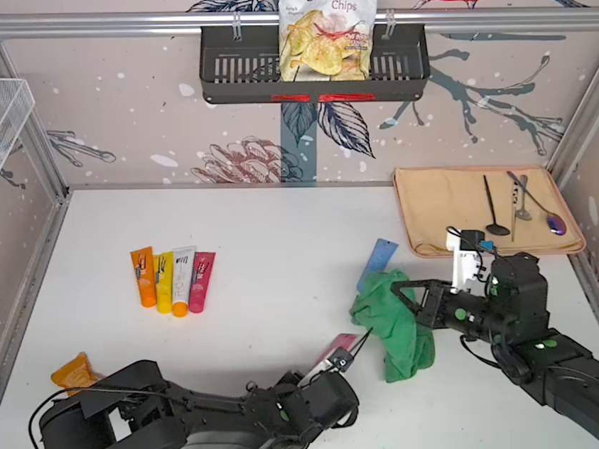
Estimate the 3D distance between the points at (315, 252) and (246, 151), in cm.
30.3
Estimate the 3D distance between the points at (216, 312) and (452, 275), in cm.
46.7
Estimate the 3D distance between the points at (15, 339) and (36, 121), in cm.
46.3
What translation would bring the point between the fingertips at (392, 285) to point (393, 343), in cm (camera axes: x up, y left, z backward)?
-9.1, -0.1, 0.0
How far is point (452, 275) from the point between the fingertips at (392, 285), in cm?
10.8
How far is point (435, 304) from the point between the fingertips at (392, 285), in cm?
10.8
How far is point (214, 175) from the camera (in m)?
1.266
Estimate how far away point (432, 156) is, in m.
1.243
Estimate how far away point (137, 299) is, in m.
1.029
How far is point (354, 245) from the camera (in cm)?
111.8
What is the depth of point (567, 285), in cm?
107.1
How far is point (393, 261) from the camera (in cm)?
109.9
